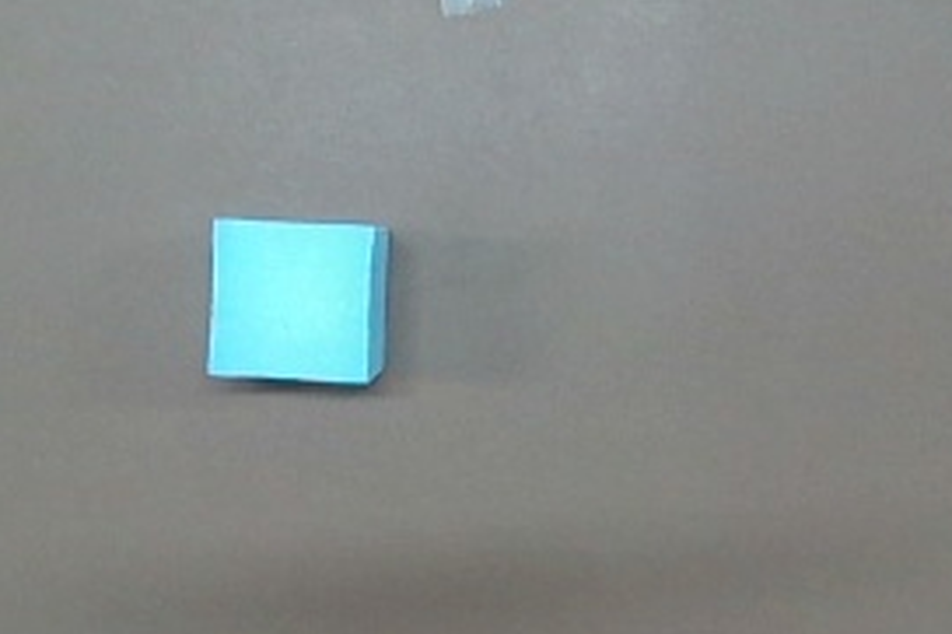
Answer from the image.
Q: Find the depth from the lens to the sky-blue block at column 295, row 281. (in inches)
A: 20.7
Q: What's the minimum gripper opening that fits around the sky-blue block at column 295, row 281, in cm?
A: 6.7
